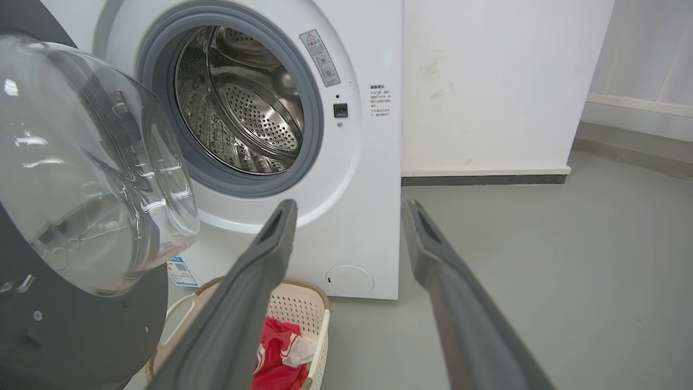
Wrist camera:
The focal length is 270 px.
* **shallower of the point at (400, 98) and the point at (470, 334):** point at (470, 334)
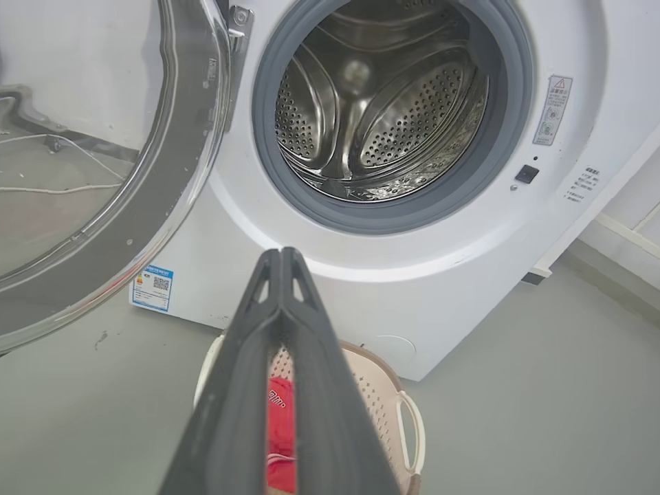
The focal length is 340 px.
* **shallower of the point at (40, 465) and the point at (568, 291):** point at (40, 465)
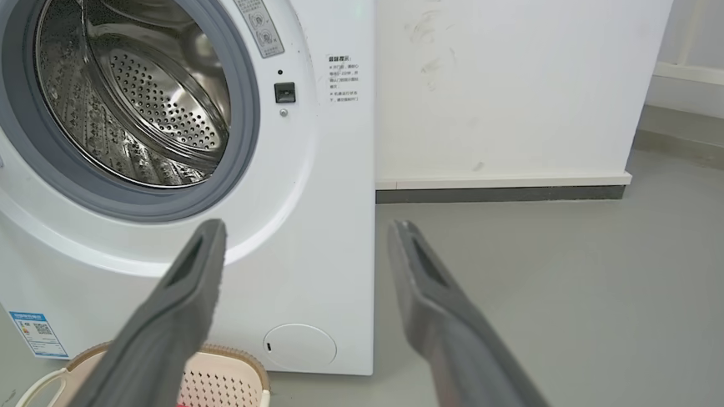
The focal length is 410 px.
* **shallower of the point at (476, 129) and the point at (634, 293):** point at (634, 293)
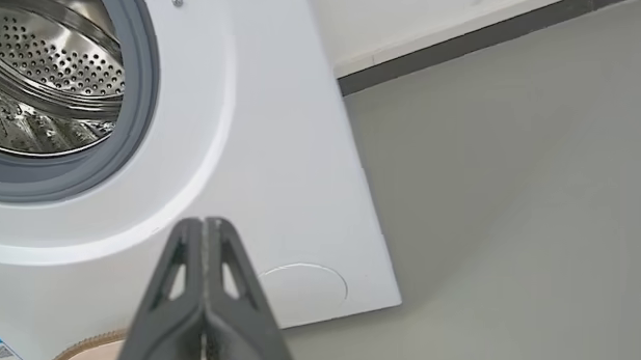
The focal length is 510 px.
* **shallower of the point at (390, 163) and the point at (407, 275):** point at (407, 275)
